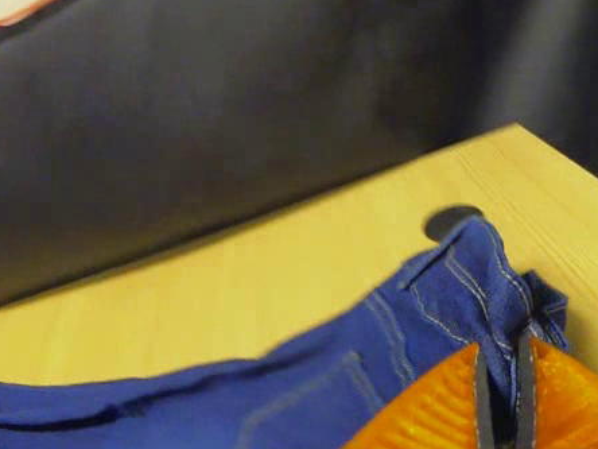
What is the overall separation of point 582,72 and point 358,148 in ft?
1.182

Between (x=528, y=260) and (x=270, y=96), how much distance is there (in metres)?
0.312

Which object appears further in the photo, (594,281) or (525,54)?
(525,54)

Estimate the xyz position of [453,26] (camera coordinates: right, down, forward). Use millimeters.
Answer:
(164, -262, 428)

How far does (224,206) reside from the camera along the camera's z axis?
50.4 cm

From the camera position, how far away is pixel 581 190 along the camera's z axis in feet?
1.062

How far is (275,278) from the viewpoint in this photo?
1.333 feet

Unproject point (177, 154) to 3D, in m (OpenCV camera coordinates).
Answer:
(-0.139, -0.077, 0.458)

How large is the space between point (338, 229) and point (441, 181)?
12.7cm

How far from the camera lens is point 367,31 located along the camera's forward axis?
412mm

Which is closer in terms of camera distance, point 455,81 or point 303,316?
point 303,316

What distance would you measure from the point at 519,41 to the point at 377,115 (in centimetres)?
22.7

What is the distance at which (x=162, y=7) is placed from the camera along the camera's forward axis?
36.7 cm

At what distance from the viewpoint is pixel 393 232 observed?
39.3 cm

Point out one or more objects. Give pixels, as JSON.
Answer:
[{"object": "jeans", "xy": [450, 297]}]

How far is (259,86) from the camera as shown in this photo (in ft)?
1.407

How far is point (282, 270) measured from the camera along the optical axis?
0.413 metres

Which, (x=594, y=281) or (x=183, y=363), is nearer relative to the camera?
(x=594, y=281)
